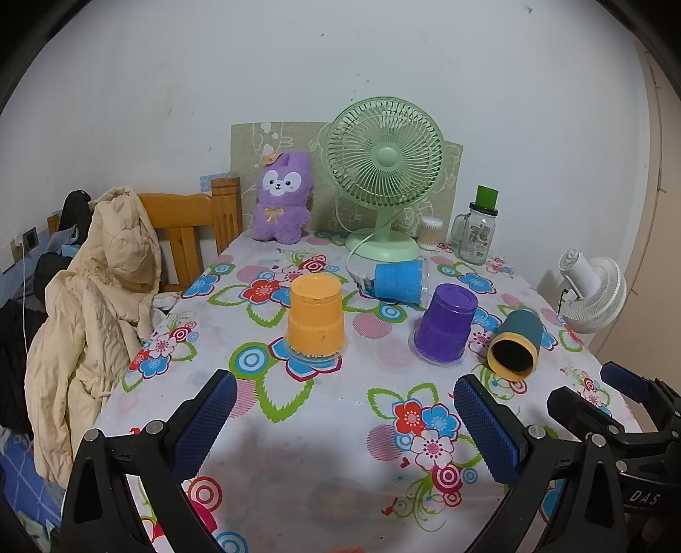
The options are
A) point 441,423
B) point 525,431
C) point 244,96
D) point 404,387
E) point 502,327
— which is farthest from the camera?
point 244,96

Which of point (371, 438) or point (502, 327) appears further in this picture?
point (502, 327)

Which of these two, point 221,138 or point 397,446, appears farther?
point 221,138

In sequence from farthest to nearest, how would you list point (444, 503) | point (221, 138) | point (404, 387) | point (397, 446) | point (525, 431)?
1. point (221, 138)
2. point (404, 387)
3. point (397, 446)
4. point (444, 503)
5. point (525, 431)

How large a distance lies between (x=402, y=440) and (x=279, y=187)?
20.91 inches

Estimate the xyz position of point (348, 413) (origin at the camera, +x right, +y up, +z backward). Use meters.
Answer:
(0.005, -0.110, -0.229)

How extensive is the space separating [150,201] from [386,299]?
69.2cm

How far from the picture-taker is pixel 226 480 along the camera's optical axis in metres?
0.155

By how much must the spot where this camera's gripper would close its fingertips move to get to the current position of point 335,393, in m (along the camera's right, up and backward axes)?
(-0.007, -0.061, -0.118)

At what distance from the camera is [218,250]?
25.39 inches

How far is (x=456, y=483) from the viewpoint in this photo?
16.4cm

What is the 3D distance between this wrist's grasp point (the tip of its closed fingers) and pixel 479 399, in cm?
6.9

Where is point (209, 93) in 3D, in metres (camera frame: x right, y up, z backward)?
(-0.346, 0.524, -0.454)

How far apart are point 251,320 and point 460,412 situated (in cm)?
29.5

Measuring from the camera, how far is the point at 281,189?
0.532 meters

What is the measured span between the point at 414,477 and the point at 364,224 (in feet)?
1.975

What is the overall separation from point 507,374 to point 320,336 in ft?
0.779

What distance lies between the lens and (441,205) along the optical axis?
0.640 meters

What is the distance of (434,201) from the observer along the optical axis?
0.636 meters

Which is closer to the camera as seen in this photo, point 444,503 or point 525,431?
point 525,431

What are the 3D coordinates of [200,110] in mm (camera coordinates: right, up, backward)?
(-372, 486, -477)

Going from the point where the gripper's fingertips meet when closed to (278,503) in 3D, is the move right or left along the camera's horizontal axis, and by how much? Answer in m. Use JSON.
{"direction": "left", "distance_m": 0.048}

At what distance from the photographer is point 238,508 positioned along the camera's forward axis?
0.137 m

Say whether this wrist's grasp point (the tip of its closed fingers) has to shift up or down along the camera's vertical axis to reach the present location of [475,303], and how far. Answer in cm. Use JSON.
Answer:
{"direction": "up", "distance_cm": 2.7}

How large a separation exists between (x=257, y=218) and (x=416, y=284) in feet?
1.300

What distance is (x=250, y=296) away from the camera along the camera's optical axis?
38.5 centimetres

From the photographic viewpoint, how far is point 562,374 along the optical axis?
266mm
